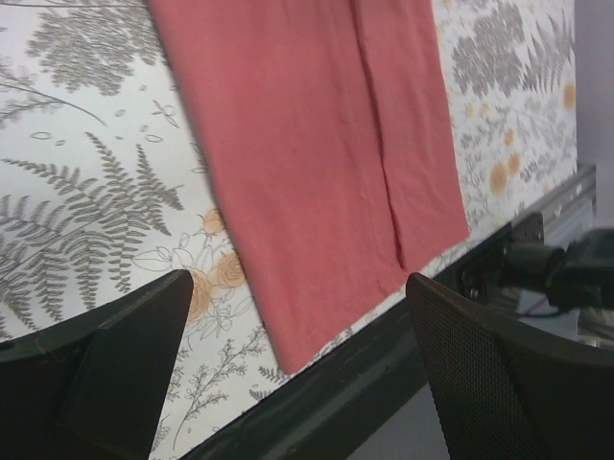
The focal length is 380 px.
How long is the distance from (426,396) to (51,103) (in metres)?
0.458

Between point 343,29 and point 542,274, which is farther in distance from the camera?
point 542,274

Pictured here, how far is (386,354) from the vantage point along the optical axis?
1.289 feet

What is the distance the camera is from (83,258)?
224 mm

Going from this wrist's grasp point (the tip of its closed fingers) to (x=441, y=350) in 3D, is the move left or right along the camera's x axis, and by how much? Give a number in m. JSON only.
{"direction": "right", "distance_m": 0.043}

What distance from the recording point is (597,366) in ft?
0.179

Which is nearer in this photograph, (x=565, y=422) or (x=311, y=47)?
(x=565, y=422)

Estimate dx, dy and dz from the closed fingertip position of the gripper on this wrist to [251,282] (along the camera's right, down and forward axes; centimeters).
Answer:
(-3.5, 1.9, 13.7)

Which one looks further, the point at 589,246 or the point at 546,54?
the point at 546,54

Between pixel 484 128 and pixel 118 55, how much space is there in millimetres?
391

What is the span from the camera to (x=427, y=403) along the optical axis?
0.447 metres

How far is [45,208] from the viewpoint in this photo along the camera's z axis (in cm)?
21.0

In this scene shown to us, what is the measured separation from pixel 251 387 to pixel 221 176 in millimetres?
170

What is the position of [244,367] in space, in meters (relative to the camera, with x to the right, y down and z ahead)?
(-0.044, 0.106, 0.297)

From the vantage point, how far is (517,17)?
0.448 m

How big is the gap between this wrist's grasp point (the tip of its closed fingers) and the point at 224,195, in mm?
134

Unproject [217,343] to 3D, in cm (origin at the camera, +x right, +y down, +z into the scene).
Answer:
(-6.2, 8.2, 28.1)

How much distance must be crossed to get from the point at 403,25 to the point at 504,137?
0.706 ft

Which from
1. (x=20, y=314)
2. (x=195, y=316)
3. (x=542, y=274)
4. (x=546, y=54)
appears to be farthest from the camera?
(x=546, y=54)

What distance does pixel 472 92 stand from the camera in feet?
1.367

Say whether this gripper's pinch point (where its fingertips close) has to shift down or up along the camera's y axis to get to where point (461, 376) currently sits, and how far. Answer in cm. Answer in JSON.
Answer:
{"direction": "down", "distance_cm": 1.9}

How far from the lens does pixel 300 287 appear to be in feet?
1.023

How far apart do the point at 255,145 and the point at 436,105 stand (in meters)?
0.205

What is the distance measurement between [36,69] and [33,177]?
0.058 meters

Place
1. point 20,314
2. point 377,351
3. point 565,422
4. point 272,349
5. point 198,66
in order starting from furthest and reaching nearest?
point 377,351
point 272,349
point 198,66
point 20,314
point 565,422

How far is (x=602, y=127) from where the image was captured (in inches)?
22.99

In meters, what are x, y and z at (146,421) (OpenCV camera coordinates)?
(-0.044, 0.054, 0.107)
